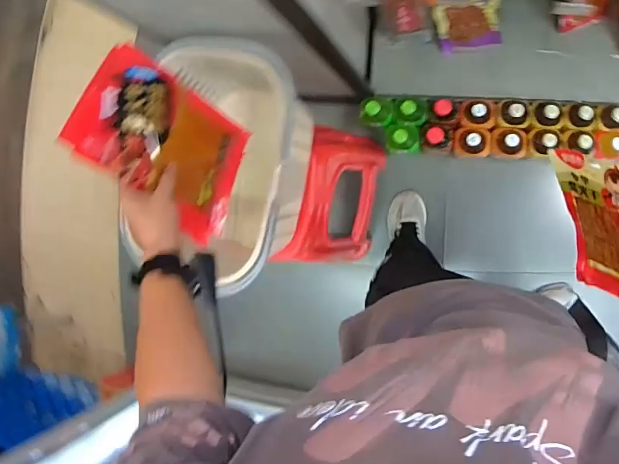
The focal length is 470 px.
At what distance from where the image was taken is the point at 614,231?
1.802 ft

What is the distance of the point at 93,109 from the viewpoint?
0.551m

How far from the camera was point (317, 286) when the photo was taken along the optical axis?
1.667 meters

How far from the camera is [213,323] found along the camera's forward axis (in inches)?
22.15

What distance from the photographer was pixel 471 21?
3.523 ft

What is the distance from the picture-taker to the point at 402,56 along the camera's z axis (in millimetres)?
1211

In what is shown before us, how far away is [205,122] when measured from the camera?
0.683 meters

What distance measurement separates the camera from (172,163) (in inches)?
24.36
